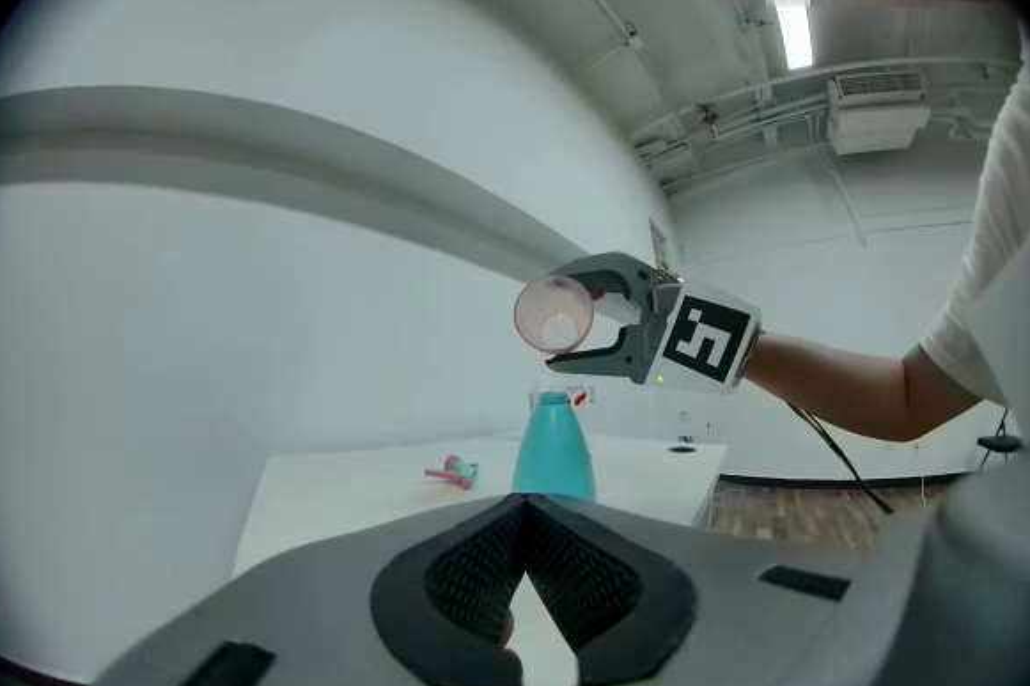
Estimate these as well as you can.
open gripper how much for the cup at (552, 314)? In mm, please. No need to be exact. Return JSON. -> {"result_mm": 78}
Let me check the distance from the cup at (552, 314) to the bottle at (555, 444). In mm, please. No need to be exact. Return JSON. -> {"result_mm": 128}
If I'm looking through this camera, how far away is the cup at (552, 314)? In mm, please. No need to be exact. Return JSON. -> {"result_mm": 268}
